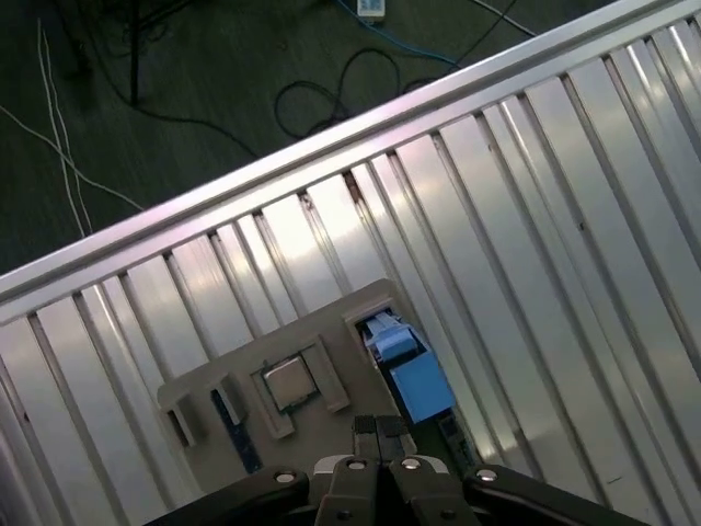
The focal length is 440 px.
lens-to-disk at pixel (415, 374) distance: 0.193 m.
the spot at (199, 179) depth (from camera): 1.193 m.
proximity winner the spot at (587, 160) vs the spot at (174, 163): The spot at (587, 160).
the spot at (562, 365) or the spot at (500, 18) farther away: The spot at (500, 18).
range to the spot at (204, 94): 1.198 m.
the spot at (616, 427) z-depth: 0.354 m.
